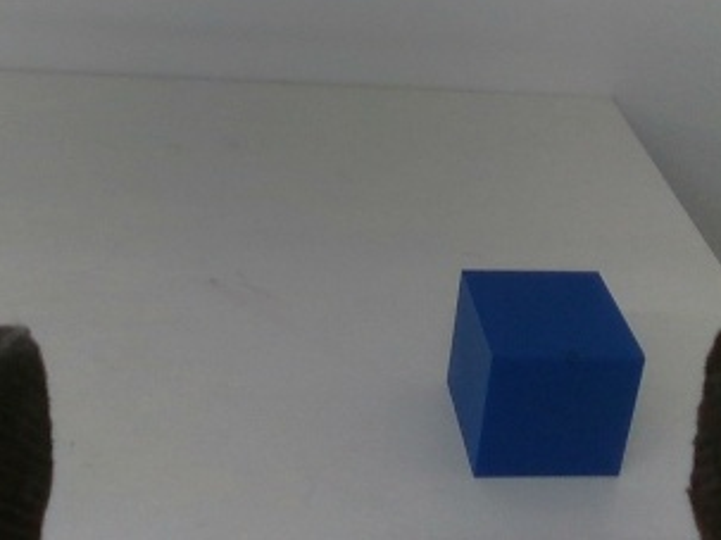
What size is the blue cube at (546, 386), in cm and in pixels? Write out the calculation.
Actual size ≈ 6.7 cm
Endpoints: (546, 272), (546, 476)
Apparent size = 476 - 272 = 204 px
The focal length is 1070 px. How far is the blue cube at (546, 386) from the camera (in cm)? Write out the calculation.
Depth = focal length * actual size / apparent size = 1070 * 6.7 / 204 = 35.1 cm
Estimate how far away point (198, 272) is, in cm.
46.2
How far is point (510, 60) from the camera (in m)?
0.653
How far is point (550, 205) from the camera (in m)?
0.535
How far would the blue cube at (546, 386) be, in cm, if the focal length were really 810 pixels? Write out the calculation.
Depth = focal length * actual size / apparent size = 810 * 6.7 / 204 = 26.6 cm
